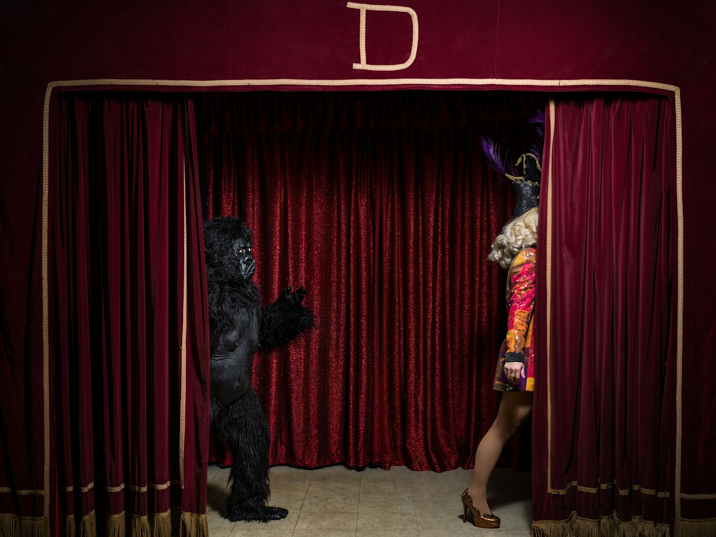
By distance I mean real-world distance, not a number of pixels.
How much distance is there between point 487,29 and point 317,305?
1787 millimetres

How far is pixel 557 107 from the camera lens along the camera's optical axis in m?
2.29

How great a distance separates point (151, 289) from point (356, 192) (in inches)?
56.9

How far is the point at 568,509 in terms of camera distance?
7.63ft

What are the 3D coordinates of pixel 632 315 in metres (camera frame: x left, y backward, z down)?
(-1.09, -2.29, 0.19)

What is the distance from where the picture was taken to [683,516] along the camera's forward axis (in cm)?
227

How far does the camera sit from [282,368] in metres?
3.39

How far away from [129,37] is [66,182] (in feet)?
2.02

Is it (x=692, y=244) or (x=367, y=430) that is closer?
(x=692, y=244)

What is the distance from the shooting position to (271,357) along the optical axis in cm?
336

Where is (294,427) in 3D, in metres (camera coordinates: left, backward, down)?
(0.37, -3.37, 0.93)

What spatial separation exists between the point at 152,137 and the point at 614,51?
72.0 inches

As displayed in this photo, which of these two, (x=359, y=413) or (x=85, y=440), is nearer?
(x=85, y=440)

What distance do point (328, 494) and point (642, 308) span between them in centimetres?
178

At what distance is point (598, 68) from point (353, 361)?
1.97 meters

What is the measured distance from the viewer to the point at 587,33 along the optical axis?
221 cm

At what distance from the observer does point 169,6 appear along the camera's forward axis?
87.0 inches

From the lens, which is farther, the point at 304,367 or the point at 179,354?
the point at 304,367

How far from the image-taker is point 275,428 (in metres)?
3.39

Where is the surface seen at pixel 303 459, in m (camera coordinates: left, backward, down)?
(0.32, -3.38, 1.12)

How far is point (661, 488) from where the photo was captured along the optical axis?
2.29 metres
